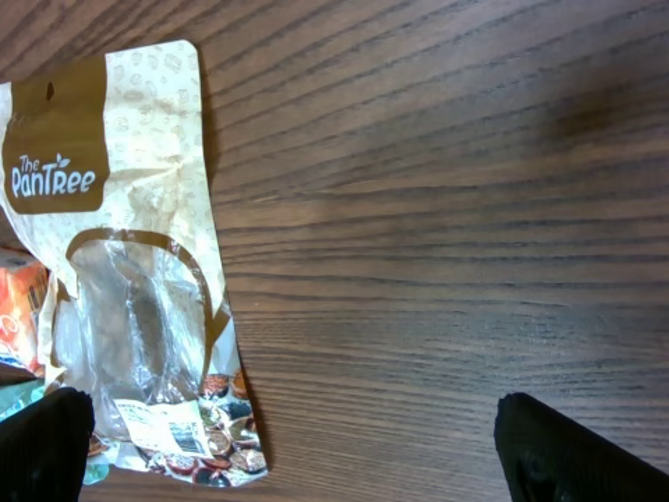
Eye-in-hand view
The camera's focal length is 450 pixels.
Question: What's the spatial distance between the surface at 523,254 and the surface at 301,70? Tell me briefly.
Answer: About 10.0 cm, straight-line.

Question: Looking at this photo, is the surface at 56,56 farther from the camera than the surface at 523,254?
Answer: yes

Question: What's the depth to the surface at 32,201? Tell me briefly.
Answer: Somewhere near 19.9 cm.

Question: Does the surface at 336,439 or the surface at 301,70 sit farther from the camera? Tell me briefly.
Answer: The surface at 336,439 is further.

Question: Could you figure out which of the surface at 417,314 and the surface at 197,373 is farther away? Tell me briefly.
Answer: The more distant is the surface at 197,373.

